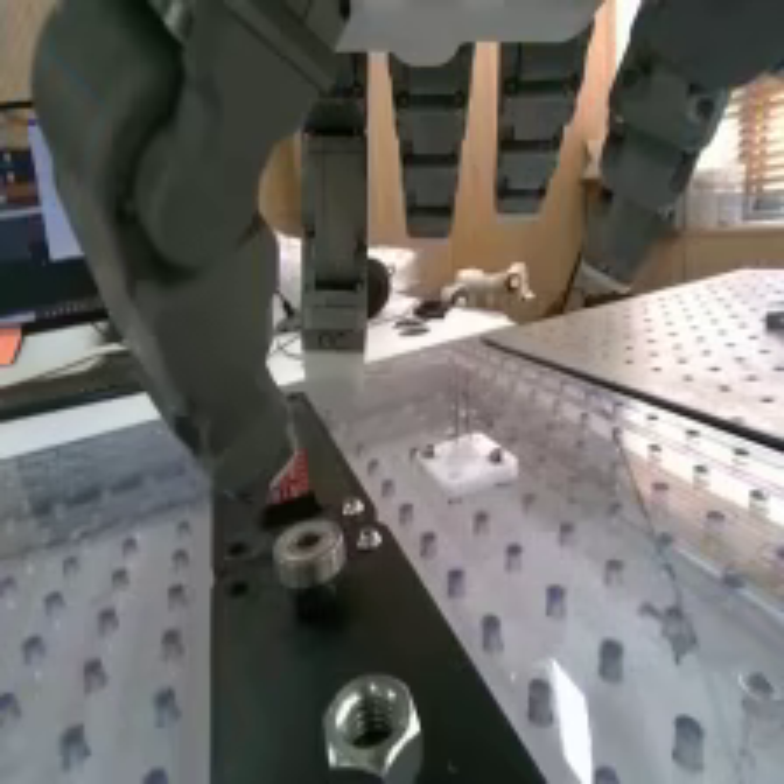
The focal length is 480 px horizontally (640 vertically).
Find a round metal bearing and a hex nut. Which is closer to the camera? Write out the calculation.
Round metal bearing: at (313, 554), depth ≈ 14.9 cm
Hex nut: at (372, 726), depth ≈ 10.0 cm
Compare the depths: 10.0 < 14.9
Closer to the camera: hex nut
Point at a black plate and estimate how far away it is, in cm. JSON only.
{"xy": [446, 649], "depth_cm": 13.3}
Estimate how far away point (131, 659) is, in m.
0.159
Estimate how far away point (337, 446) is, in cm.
28.8
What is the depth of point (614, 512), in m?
0.190
